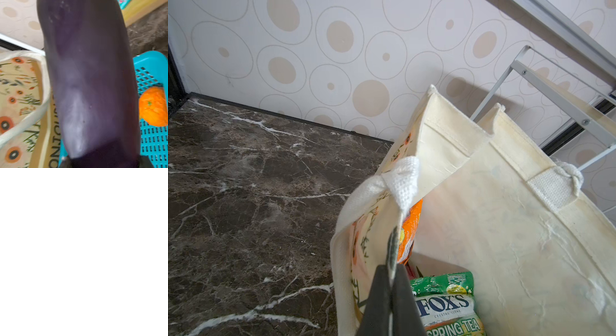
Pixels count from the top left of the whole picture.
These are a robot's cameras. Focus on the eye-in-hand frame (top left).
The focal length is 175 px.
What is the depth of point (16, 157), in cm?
30.2
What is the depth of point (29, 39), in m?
0.90
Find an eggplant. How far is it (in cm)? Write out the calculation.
Location: (86, 52)
Edges: (53, 97), (136, 81)
Size in pixels = sqrt((136 - 53)**2 + (97 - 81)**2) = 85 px
Real size ~ 4.2 cm
Distance = focal length * real size / size in pixels = 175 * 4.2 / 85 = 8.6 cm
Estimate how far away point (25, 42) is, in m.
0.93
